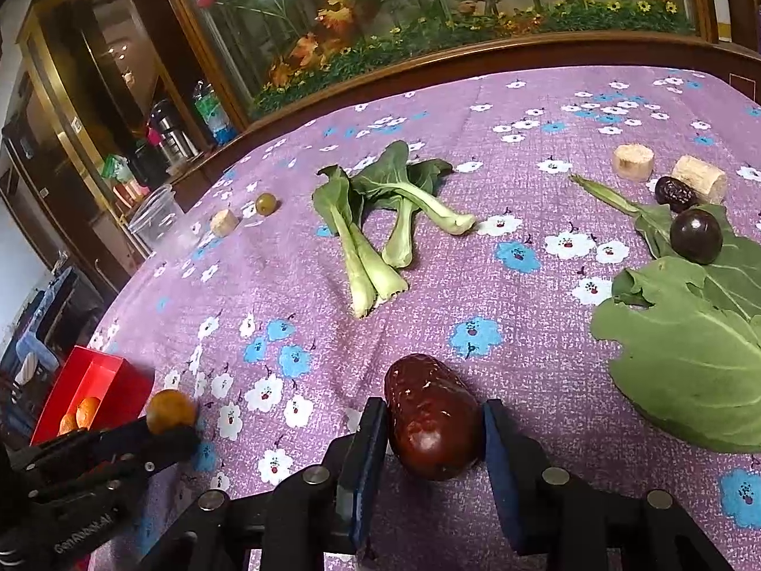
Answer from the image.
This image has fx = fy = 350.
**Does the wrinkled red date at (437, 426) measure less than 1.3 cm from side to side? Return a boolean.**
false

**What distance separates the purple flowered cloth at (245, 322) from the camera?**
approx. 21.8 cm

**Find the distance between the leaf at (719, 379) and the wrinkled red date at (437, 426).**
approx. 10.6 cm

